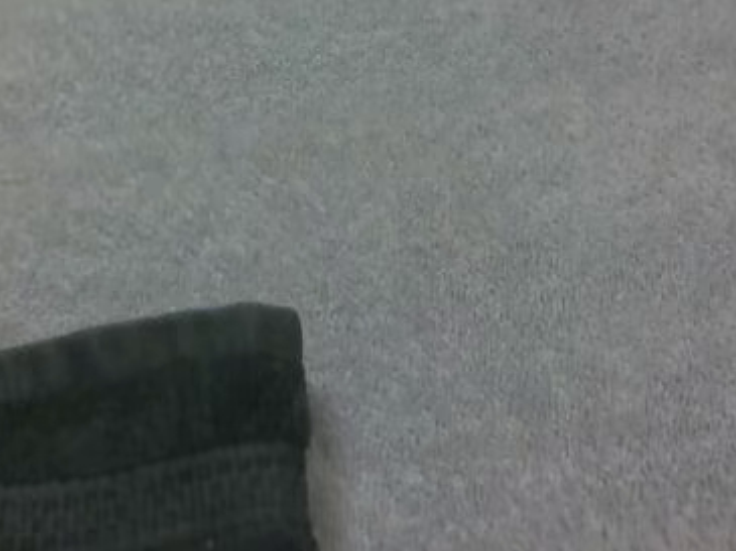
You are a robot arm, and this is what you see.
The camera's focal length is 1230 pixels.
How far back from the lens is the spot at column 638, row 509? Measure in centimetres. ~30.6 cm.
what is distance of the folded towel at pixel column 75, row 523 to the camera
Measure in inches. ~11.2 in.
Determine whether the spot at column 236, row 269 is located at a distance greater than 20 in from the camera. Nope.
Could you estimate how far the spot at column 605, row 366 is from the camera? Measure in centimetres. ~32.1 cm.
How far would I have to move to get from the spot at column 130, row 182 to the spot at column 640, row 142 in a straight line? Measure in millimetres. ~143 mm.
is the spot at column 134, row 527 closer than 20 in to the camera Yep.
